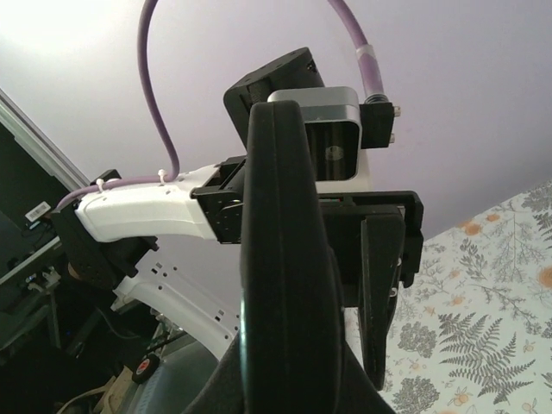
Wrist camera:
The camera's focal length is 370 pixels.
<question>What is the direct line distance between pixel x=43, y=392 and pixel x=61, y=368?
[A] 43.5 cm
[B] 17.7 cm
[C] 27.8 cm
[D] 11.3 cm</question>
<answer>D</answer>
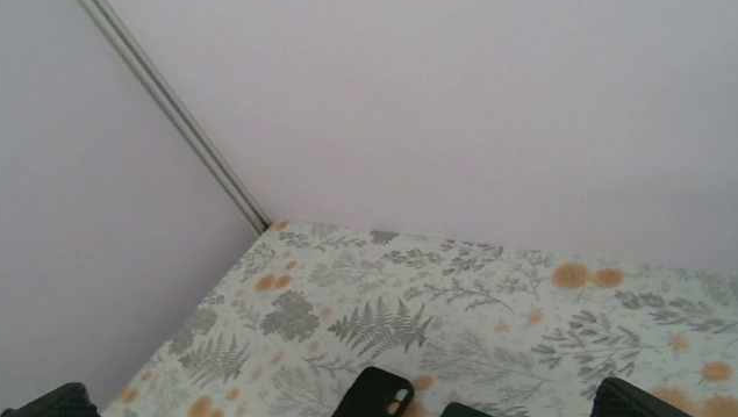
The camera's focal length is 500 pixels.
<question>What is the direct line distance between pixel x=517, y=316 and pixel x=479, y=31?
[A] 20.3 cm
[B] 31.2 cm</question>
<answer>B</answer>
